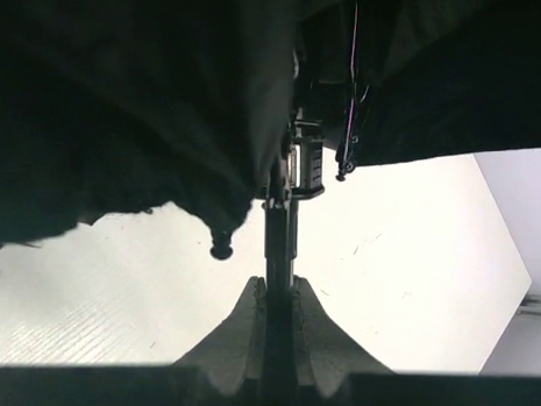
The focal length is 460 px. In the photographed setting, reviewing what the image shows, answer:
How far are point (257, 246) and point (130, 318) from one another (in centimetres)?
15.6

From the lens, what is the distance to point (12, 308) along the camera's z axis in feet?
1.17

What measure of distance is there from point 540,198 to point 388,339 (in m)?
0.33

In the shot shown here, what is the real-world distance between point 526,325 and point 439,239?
223 mm

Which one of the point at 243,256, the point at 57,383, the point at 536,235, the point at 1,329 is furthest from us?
the point at 536,235

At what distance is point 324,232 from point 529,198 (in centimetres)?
37.0

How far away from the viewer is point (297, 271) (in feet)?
1.74

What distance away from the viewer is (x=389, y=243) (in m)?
0.64

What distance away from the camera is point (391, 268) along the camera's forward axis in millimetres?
634

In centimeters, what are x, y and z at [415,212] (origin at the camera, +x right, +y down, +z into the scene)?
(21.7, 1.3, 67.8)

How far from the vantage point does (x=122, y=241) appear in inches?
16.24

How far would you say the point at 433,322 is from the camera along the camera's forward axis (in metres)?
0.68

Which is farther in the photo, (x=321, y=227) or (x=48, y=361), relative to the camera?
(x=321, y=227)

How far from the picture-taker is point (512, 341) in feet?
2.37

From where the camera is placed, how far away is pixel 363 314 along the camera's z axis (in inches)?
23.38

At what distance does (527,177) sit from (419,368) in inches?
13.07

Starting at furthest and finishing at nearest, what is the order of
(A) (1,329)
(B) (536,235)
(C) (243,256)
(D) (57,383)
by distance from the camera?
1. (B) (536,235)
2. (C) (243,256)
3. (A) (1,329)
4. (D) (57,383)

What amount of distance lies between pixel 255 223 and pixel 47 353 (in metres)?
0.24

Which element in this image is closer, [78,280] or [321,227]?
[78,280]

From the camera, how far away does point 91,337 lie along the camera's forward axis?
1.279 ft

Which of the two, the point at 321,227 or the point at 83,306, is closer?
the point at 83,306

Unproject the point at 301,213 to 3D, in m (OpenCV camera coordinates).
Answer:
(0.036, 0.012, 0.544)

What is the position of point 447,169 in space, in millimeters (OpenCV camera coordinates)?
(285, -55, 734)
